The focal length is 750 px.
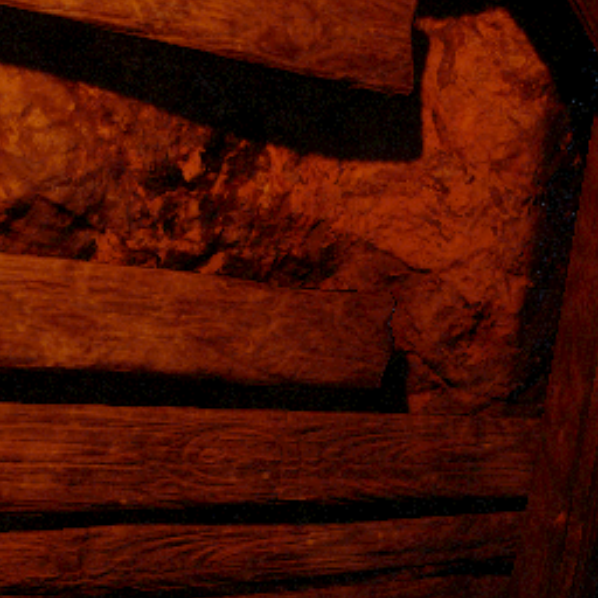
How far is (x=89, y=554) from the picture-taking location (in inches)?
65.8

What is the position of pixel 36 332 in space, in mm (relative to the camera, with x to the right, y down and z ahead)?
(-538, 82, 1587)

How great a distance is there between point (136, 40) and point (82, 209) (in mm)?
393

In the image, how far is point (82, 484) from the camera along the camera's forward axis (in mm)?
1652

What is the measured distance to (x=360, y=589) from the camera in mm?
1935

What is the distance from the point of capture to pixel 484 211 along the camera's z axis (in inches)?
84.3

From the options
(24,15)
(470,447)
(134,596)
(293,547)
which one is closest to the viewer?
(24,15)

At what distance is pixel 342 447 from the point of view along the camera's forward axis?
1.88m

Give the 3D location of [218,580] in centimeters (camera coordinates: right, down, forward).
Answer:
(-20, 71, 180)

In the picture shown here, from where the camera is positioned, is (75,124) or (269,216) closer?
(75,124)

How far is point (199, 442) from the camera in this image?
174 cm

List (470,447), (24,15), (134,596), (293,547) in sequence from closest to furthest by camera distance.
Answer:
1. (24,15)
2. (293,547)
3. (470,447)
4. (134,596)

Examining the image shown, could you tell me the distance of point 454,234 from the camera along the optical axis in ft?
7.13

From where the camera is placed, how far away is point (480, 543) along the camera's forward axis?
6.78 feet

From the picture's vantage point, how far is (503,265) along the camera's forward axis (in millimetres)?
2188

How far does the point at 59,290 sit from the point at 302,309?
1.77 feet

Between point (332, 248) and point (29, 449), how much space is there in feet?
3.32

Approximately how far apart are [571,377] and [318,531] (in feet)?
2.53

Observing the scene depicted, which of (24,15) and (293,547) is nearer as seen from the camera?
(24,15)

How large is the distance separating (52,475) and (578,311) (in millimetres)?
1337

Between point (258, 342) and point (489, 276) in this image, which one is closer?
point (258, 342)

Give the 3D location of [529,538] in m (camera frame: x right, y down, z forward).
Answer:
(0.64, 0.67, 1.96)

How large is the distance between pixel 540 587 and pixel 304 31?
149 centimetres
